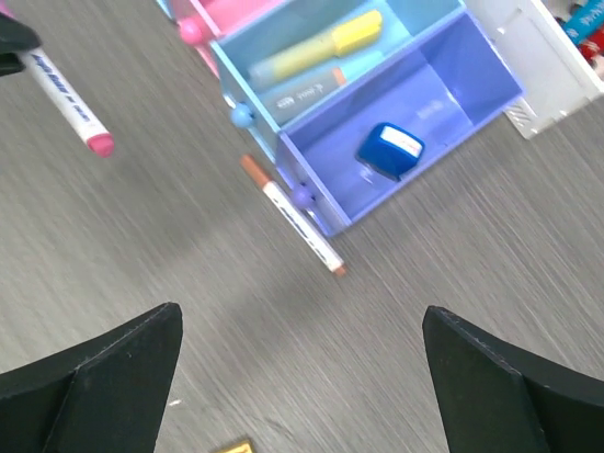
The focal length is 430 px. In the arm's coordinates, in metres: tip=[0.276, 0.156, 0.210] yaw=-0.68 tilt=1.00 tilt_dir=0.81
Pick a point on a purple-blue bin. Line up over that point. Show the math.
Purple-blue bin: at (446, 85)
Where the gripper would land: (275, 314)
Offset right in the picture ≈ 0.145 m
Offset up in the picture ≈ 0.198 m
Picture right, in the arm's axes = (cos(yaw), sin(yaw)) = (cos(-0.68), sin(-0.68)) = (0.778, -0.629)
Picture up, in the arm's axes = (-sin(yaw), cos(yaw)) = (0.629, 0.778)
Move = offset right · picture right + offset up · picture up = 0.145 · (0.778, -0.629) + 0.198 · (0.629, 0.778) = (0.237, 0.063) m
Goal = tip + move = (0.276, 0.156) + (0.237, 0.063) = (0.513, 0.219) m
Distance to move = √(0.237² + 0.063²) = 0.245 m
Lined up to begin with (within 0.02 m)? 0.245 ≥ 0.02, so no
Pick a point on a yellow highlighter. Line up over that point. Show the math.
Yellow highlighter: at (349, 37)
Where the gripper would land: (275, 314)
Offset right in the picture ≈ 0.054 m
Offset up in the picture ≈ 0.220 m
Picture right, in the arm's axes = (cos(yaw), sin(yaw)) = (cos(-0.68), sin(-0.68)) = (0.778, -0.629)
Picture up, in the arm's axes = (-sin(yaw), cos(yaw)) = (0.629, 0.778)
Move = offset right · picture right + offset up · picture up = 0.054 · (0.778, -0.629) + 0.220 · (0.629, 0.778) = (0.180, 0.137) m
Goal = tip + move = (0.276, 0.156) + (0.180, 0.137) = (0.456, 0.293) m
Distance to move = √(0.180² + 0.137²) = 0.226 m
Lined up to begin with (within 0.02 m)? 0.226 ≥ 0.02, so no
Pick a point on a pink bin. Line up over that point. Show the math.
Pink bin: at (205, 21)
Where the gripper would land: (275, 314)
Offset right in the picture ≈ -0.052 m
Offset up in the picture ≈ 0.190 m
Picture right, in the arm's axes = (cos(yaw), sin(yaw)) = (cos(-0.68), sin(-0.68)) = (0.778, -0.629)
Picture up, in the arm's axes = (-sin(yaw), cos(yaw)) = (0.629, 0.778)
Move = offset right · picture right + offset up · picture up = -0.052 · (0.778, -0.629) + 0.190 · (0.629, 0.778) = (0.079, 0.181) m
Goal = tip + move = (0.276, 0.156) + (0.079, 0.181) = (0.355, 0.337) m
Distance to move = √(0.079² + 0.181²) = 0.197 m
Lined up to begin with (within 0.02 m)? 0.197 ≥ 0.02, so no
